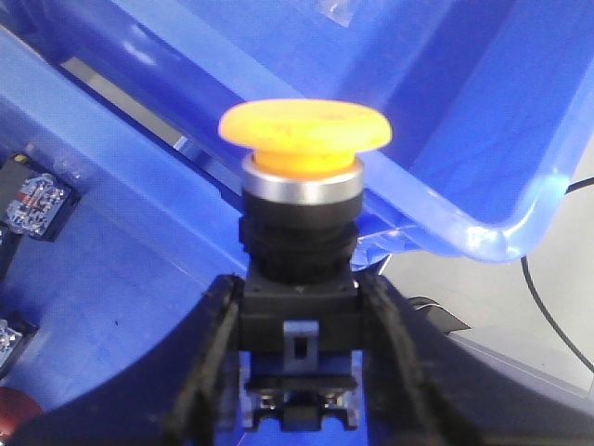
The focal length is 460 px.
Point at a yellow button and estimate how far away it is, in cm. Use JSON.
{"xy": [302, 138], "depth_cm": 9.6}
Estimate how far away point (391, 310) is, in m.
0.097
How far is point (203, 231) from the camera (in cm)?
14.8
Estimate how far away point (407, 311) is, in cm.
9.8
